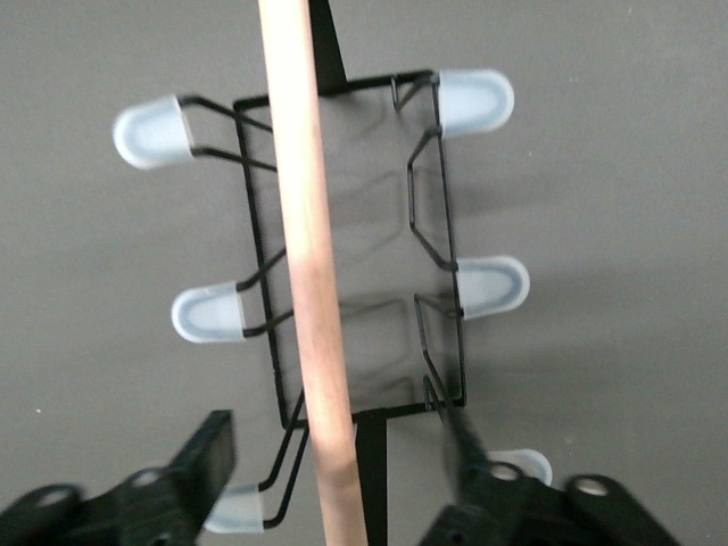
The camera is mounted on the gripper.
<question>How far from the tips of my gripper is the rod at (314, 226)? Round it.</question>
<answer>approx. 3 in</answer>
